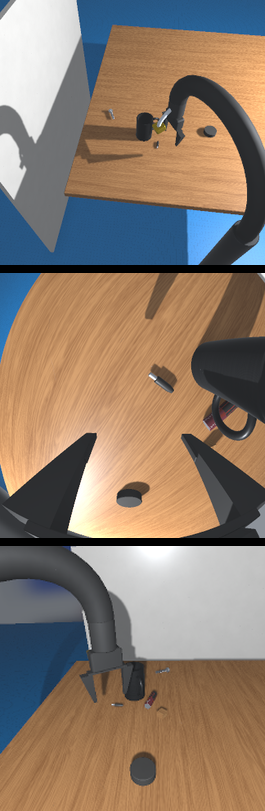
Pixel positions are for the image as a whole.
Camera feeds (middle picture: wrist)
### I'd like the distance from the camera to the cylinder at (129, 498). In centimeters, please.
22.2

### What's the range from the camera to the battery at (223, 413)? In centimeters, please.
15.9

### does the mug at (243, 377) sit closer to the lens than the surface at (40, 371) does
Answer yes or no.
yes

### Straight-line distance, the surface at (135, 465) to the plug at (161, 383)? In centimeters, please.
14.5

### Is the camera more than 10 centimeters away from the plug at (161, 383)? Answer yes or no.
yes

